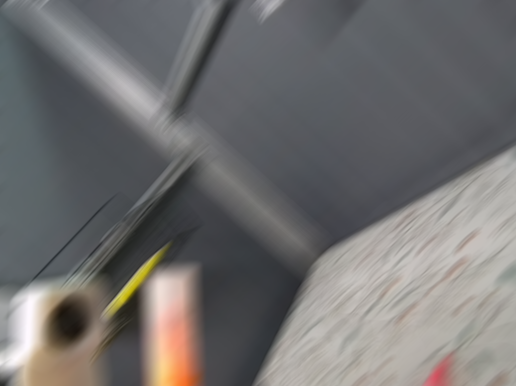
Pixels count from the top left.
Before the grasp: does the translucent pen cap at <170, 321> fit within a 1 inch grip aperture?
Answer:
yes
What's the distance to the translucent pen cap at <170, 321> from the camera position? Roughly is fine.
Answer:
~5 inches
